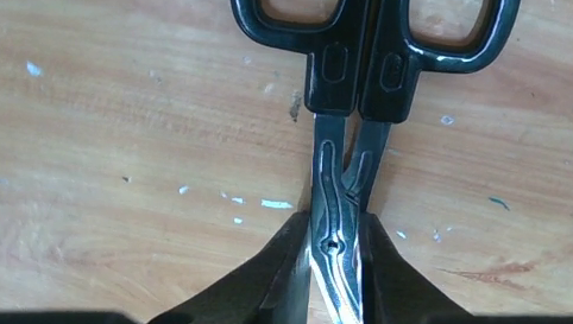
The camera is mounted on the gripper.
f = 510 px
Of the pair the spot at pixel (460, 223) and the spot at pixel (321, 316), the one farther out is the spot at pixel (321, 316).
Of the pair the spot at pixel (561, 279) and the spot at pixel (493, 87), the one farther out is the spot at pixel (561, 279).
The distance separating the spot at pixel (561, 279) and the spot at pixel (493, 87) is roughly 3 inches.
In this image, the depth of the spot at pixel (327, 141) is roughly 5 inches.
